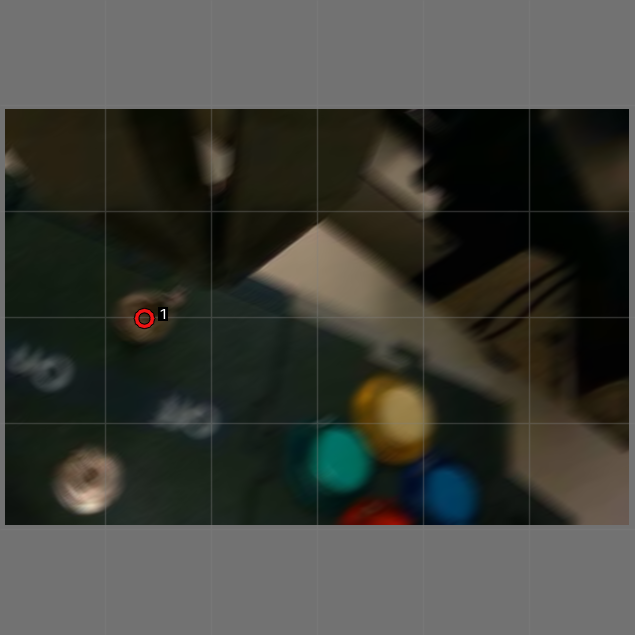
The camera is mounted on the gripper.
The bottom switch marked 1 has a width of 2 centimetres.
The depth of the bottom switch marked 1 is 17 centimetres.
